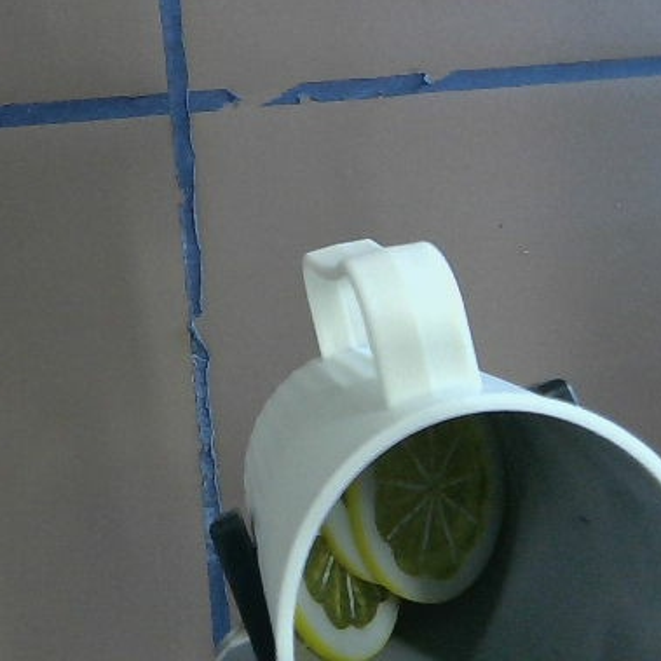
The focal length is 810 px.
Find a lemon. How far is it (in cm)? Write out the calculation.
Pixel: (426, 503)
Opposite edges: (354, 537), (501, 495)
Size in the image = √((501 − 354)² + (537 − 495)²) = 153 px
Actual size ≈ 3.9 cm
Distance from the camera = focal length × actual size / size in the image = 810 × 3.9 / 153 = 20.6 cm
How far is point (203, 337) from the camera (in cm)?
39.8
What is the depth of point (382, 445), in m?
0.15
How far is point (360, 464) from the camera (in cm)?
15.3
